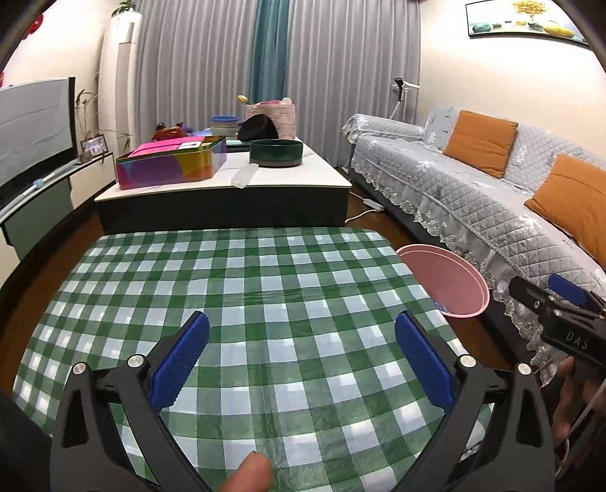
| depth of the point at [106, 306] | 262 mm |
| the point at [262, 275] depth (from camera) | 365 mm |
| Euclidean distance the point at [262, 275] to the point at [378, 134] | 1731 mm |
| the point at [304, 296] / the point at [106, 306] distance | 322 mm |
